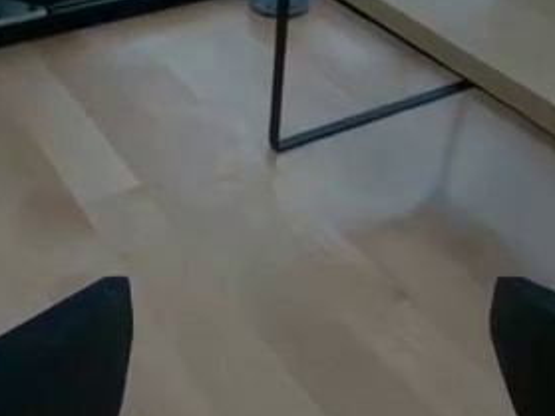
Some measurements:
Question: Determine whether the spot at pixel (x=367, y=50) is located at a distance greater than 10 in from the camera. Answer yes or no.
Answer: Yes

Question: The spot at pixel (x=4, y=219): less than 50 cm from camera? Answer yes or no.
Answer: Yes

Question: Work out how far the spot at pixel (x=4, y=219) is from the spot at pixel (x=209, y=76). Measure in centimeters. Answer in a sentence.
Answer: A straight line from the spot at pixel (x=4, y=219) to the spot at pixel (x=209, y=76) would be 21.9 cm long.

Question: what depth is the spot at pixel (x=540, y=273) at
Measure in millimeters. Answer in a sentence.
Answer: The range from the camera to the spot at pixel (x=540, y=273) is 397 mm.

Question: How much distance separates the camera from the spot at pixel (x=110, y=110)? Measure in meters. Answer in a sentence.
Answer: The spot at pixel (x=110, y=110) has a depth from the camera of 0.493 m.

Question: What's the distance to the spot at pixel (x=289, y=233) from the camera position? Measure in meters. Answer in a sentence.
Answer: From the viewpoint of this photo, the spot at pixel (x=289, y=233) is 0.407 m away.

